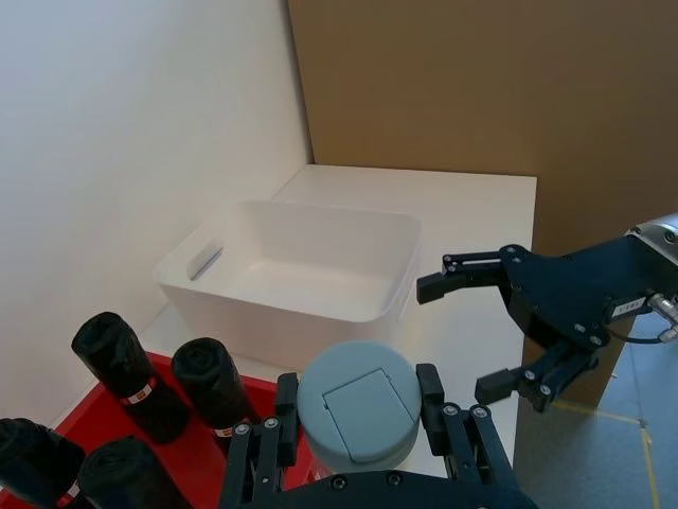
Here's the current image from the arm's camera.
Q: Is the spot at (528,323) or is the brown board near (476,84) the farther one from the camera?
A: The brown board near (476,84)
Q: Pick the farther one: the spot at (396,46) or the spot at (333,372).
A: The spot at (396,46)
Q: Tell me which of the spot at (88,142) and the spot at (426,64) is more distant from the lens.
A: The spot at (426,64)
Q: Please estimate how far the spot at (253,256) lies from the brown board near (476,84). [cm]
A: 48.9 cm
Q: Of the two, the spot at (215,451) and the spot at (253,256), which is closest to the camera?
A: The spot at (215,451)
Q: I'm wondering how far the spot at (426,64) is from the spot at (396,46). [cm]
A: 6.2 cm
